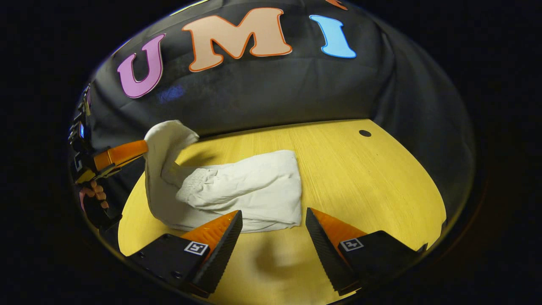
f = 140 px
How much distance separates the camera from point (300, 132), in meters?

0.530 m

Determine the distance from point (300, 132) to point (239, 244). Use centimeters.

47.7 cm

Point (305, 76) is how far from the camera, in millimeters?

406 mm

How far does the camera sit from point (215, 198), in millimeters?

257 mm

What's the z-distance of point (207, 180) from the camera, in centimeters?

31.4 cm

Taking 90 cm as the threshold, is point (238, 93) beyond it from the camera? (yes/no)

no

